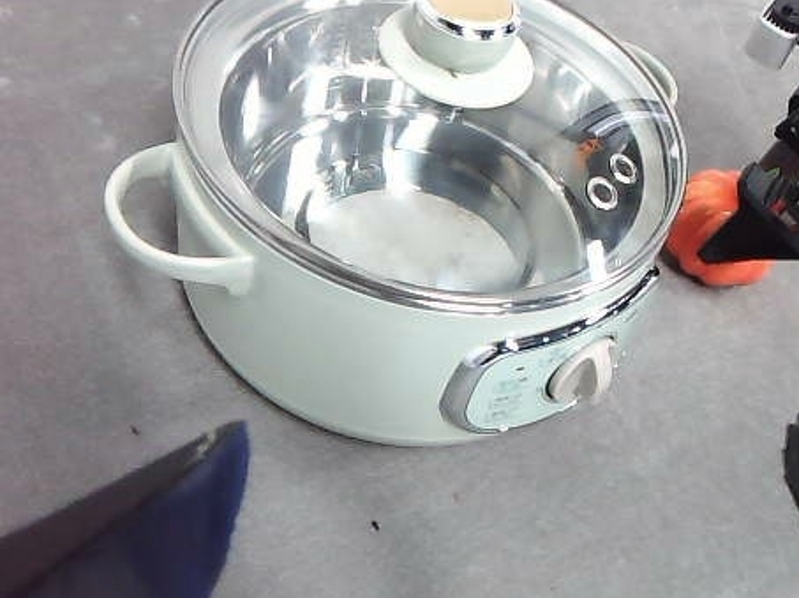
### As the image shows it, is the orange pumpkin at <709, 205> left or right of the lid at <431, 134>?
right

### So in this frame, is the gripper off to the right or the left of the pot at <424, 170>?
right

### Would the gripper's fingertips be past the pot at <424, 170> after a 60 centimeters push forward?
yes

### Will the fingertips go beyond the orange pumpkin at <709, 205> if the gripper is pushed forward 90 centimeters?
yes

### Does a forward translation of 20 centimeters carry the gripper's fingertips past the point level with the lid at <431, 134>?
no

